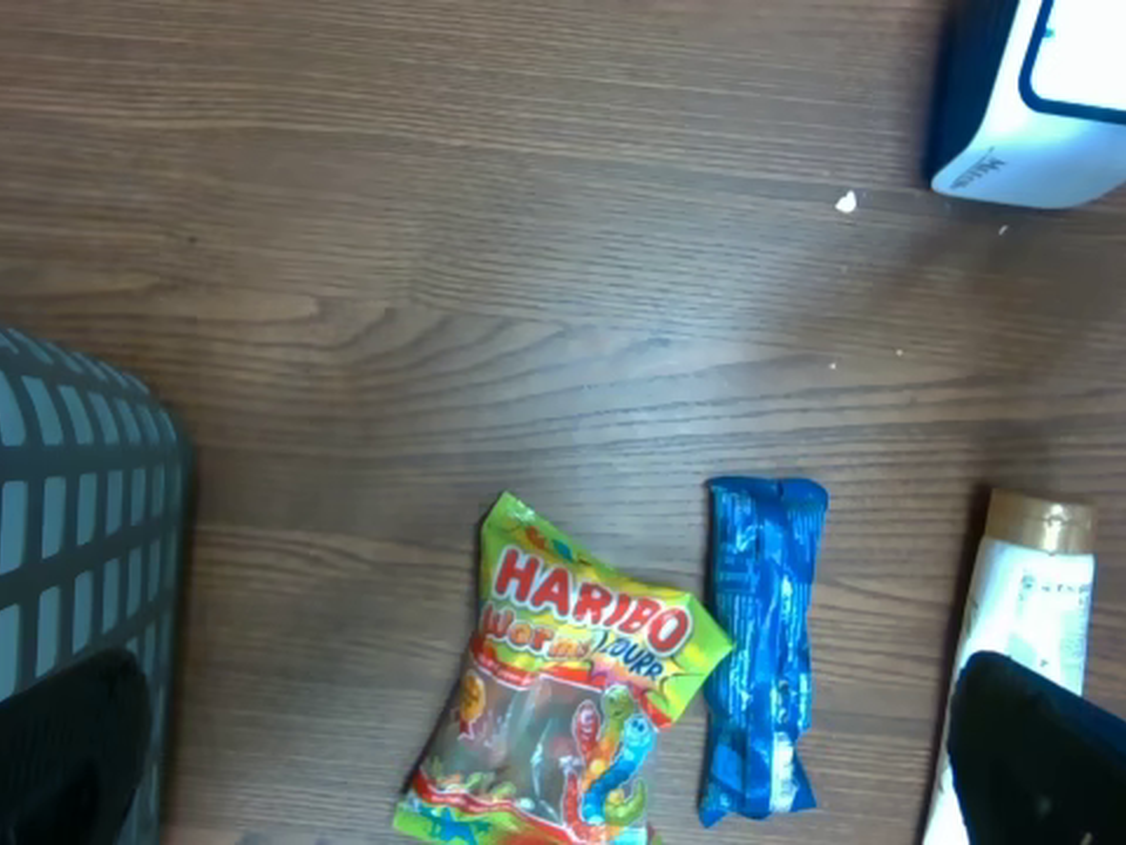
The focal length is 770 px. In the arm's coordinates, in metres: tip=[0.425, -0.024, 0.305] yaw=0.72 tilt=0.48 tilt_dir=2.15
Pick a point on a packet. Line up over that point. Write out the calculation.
Packet: pixel (594, 649)
Spot straight below the gripper: (495, 500)
Gap right in the image ~ 0.049 m
Gap up in the image ~ -0.071 m
Image right, in the arm's axes = (cos(yaw), sin(yaw)) = (cos(0.72), sin(0.72)) = (0.752, 0.659)
Image up, in the arm's axes = (-sin(yaw), cos(yaw)) = (-0.659, 0.752)
Move = gap right * image right + gap up * image up = 0.049 * (0.752, 0.659) + (-0.071) * (-0.659, 0.752) = (0.084, -0.021) m
New position = tip + move = (0.425, -0.024) + (0.084, -0.021) = (0.509, -0.045) m
Length of the move = sqrt(0.084**2 + (-0.021)**2) = 0.087 m
Lined up before moving (within 0.02 m)? 0.087 >= 0.02, so no
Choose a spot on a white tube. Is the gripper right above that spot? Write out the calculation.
White tube: pixel (1033, 571)
Spot straight below the gripper: (495, 500)
Gap right in the image ~ 0.269 m
Gap up in the image ~ -0.033 m
Image right, in the arm's axes = (cos(yaw), sin(yaw)) = (cos(0.72), sin(0.72)) = (0.752, 0.659)
Image up, in the arm's axes = (-sin(yaw), cos(yaw)) = (-0.659, 0.752)
Move = gap right * image right + gap up * image up = 0.269 * (0.752, 0.659) + (-0.033) * (-0.659, 0.752) = (0.224, 0.152) m
New position = tip + move = (0.425, -0.024) + (0.224, 0.152) = (0.649, 0.128) m
Length of the move = sqrt(0.224**2 + 0.152**2) = 0.271 m
Lined up (within 0.02 m)? 0.271 >= 0.02, so no
